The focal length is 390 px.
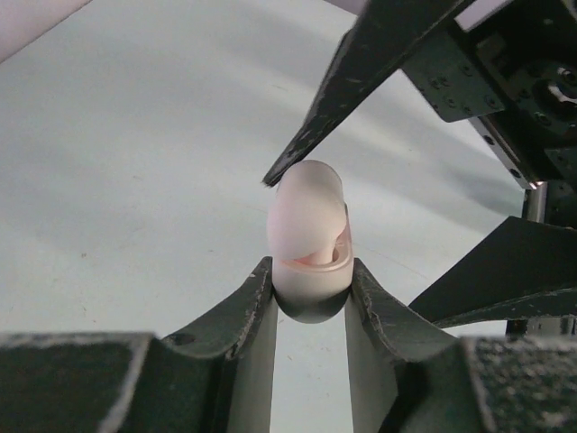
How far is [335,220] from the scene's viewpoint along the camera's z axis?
4.47 inches

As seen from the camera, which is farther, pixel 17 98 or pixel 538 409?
pixel 17 98

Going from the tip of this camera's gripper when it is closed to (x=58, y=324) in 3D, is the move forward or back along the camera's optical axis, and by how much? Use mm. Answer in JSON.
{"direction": "forward", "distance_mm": 228}

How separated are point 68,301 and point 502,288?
38.6 centimetres

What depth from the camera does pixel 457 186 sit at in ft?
1.734

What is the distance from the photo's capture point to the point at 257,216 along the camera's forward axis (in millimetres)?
460

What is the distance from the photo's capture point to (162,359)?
0.136ft

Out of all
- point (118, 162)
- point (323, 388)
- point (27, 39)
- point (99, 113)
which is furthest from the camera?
point (27, 39)

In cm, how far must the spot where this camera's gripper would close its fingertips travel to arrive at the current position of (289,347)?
26.9

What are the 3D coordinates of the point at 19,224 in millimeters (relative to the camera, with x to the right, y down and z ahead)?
(-276, 8, 420)

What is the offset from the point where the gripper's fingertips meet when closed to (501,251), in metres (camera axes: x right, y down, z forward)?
(0.083, -0.004, 0.014)

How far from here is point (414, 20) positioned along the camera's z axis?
0.324 ft

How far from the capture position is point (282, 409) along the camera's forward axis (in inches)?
14.33

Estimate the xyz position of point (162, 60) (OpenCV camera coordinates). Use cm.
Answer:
(-17.7, -22.0, 56.3)

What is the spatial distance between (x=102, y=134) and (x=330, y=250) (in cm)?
45.7

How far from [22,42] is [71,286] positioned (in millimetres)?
362

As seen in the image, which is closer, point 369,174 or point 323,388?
point 323,388

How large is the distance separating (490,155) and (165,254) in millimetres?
479

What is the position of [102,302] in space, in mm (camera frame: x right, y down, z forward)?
(-181, 84, 392)

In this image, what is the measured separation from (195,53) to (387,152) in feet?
1.037

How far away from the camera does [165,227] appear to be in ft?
1.440

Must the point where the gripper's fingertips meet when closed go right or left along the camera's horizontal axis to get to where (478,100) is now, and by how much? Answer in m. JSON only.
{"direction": "right", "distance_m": 0.059}

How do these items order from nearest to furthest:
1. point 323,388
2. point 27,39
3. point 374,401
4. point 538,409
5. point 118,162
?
1. point 538,409
2. point 374,401
3. point 323,388
4. point 118,162
5. point 27,39

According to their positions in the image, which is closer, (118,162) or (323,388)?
(323,388)

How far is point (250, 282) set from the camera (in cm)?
11.7

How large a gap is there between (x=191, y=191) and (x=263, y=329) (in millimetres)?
394

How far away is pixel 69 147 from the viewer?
0.473 meters
